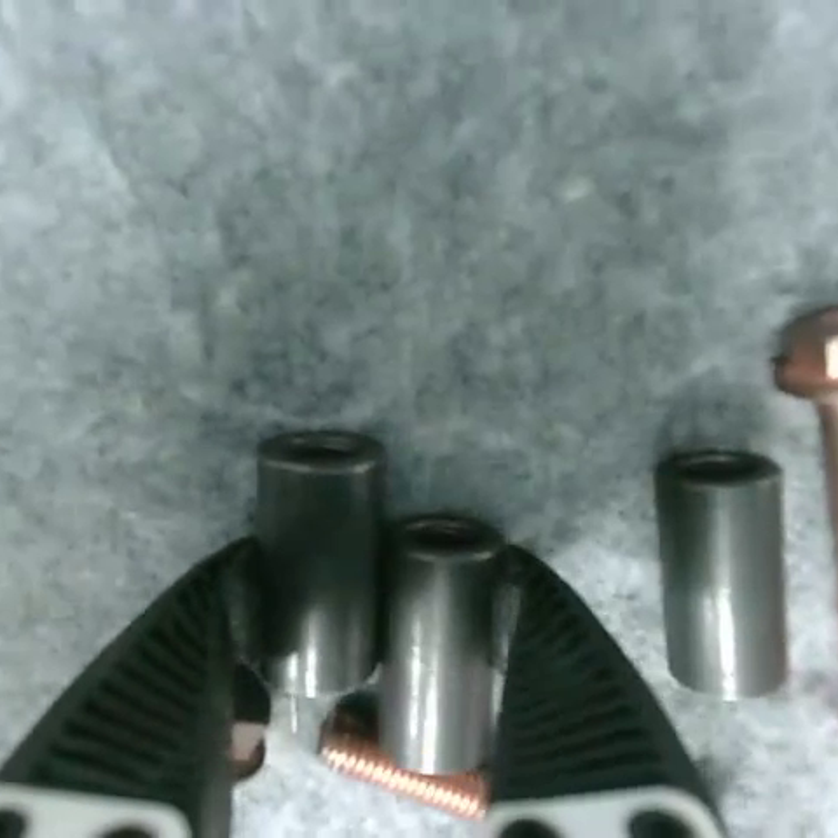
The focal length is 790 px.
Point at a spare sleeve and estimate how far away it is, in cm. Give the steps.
Position in the image: (718, 570)
Opposite edges: (718, 448), (725, 700)
Apparent size = sqrt((725 - 718)^2 + (700 - 448)^2) = 252 px
Physical size ≈ 4.0 cm
Depth = focal length * physical size / apparent size = 790 * 4.0 / 252 = 12.5 cm
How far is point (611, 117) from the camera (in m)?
0.124
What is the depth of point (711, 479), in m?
0.123
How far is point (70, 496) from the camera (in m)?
0.137
